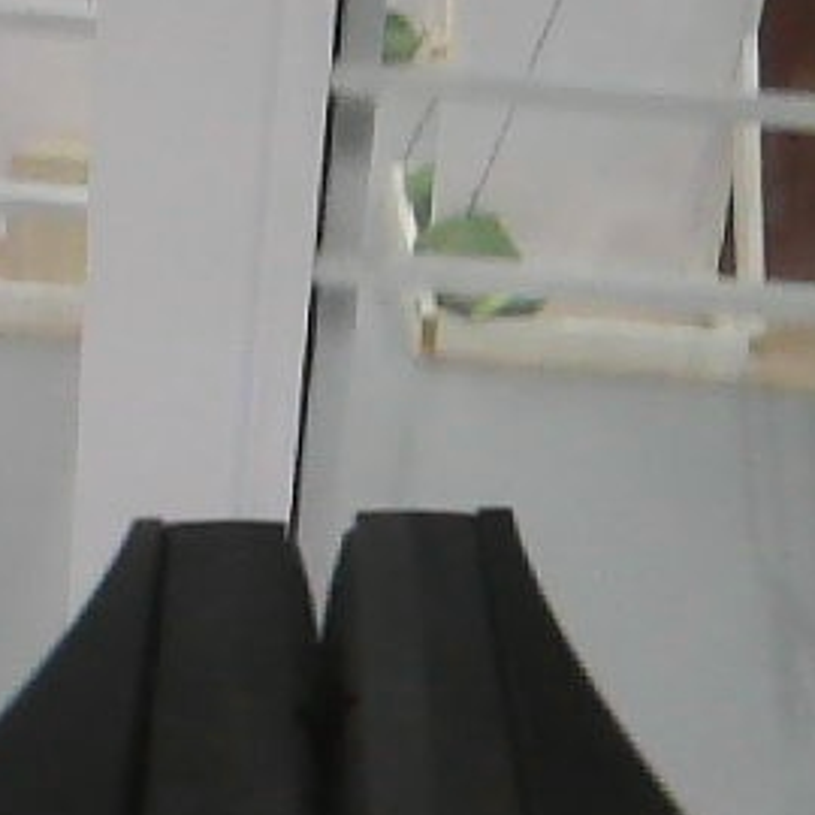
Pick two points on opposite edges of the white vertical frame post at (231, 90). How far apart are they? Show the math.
Physical size ≈ 7.6 cm
Edges: (95, 84), (327, 95)
Size in pixels = √((327 − 95)² + (95 − 84)²) = 232 px
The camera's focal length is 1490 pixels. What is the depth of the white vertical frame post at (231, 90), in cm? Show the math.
Depth = focal length × physical size / size in pixels = 1490 × 7.6 / 232 = 48.8 cm
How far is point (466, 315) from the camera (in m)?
0.525
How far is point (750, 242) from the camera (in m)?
0.513
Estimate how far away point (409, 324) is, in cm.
52.0
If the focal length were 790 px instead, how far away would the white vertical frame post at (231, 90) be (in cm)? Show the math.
Depth = focal length × physical size / size in pixels = 790 × 7.6 / 232 = 25.9 cm
